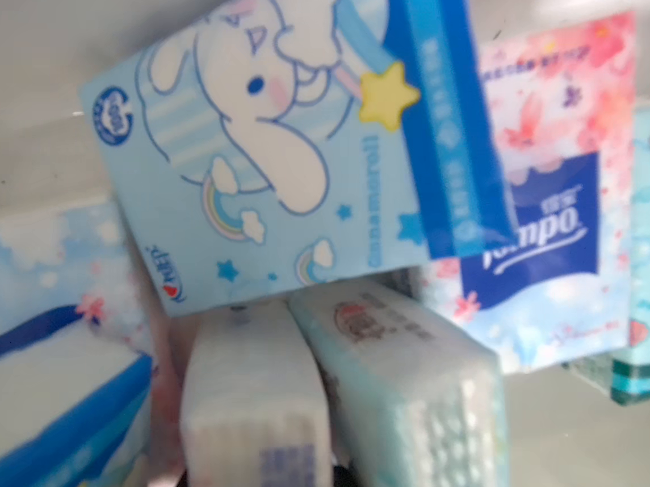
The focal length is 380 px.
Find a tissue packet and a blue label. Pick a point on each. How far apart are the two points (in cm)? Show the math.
Tissue packet: at (295, 133), depth ≈ 6.7 cm
Blue label: at (556, 199), depth ≈ 8.4 cm
Difference across the image ≈ 6.0 cm
Depth difference = 8.4 - 6.7 = 1.7 cm
Straight-line distance = √(difference across the image² + depth difference²) = √(6.0² + 1.7²) = 6.2 cm
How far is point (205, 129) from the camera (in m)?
0.07
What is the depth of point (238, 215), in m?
0.07
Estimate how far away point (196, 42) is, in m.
0.07
